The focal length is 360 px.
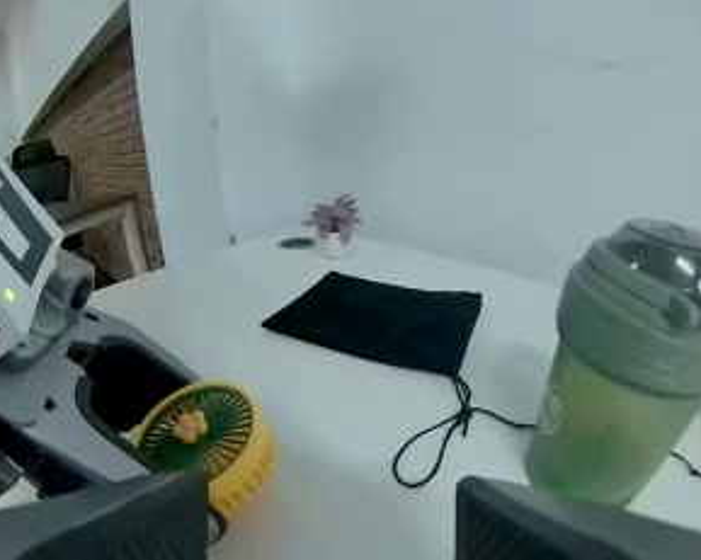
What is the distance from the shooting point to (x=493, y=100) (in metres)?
0.49

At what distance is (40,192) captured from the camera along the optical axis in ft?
6.91

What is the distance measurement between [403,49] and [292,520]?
63.6 centimetres

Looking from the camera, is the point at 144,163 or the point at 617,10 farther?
the point at 144,163

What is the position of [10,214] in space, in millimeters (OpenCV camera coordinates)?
(-138, -28, 116)

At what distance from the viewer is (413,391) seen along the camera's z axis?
0.920 ft

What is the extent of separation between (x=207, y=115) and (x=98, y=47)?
47.34 inches

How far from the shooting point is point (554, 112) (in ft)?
1.44

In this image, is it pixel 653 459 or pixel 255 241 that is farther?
pixel 255 241

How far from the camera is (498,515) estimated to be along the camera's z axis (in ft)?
0.23

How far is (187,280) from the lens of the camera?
50.1 cm

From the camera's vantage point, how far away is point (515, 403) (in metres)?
0.26

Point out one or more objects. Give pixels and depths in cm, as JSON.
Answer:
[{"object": "fan", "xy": [200, 437], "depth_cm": 17.2}]

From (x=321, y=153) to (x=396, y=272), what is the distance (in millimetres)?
358

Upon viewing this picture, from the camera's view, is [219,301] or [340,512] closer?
[340,512]

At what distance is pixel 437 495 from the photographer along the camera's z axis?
19.3 centimetres

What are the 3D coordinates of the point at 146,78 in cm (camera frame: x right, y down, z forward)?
(-49.2, -49.8, 76.6)

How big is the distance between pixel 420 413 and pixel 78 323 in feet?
0.75
